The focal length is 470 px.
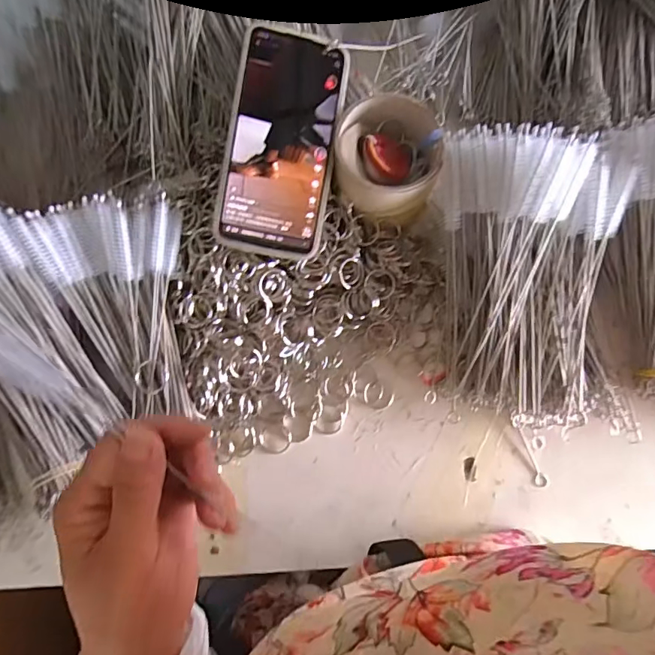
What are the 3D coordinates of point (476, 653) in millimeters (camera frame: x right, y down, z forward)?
(63, 138, 199)

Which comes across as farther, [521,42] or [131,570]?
[521,42]

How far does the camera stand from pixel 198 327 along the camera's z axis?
36.5cm

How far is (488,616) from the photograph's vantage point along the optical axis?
0.212m

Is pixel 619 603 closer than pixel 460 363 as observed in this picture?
Yes

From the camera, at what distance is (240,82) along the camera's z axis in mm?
339

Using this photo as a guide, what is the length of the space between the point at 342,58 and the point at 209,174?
133mm

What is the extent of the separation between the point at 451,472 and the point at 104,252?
31.7cm

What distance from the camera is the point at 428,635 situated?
8.42 inches

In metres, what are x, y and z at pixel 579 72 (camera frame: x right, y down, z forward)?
(0.212, -0.215, 0.394)

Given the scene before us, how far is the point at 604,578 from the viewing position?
21.2 centimetres

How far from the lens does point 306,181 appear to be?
0.352 metres

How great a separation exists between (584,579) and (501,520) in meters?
0.154

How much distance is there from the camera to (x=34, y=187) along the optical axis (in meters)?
0.417

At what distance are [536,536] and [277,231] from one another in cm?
29.9

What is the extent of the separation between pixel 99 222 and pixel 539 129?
0.320 metres

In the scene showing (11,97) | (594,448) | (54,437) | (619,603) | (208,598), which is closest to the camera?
(619,603)

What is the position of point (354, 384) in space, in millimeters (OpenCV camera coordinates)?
(22, 47, 381)

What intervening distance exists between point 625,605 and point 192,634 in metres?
0.213

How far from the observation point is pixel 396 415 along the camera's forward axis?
38.3 centimetres

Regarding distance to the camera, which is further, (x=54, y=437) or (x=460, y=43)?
(x=460, y=43)

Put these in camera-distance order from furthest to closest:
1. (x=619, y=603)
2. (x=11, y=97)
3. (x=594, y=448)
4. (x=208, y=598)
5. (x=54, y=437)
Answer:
(x=208, y=598), (x=11, y=97), (x=594, y=448), (x=54, y=437), (x=619, y=603)

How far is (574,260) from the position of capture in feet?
1.136
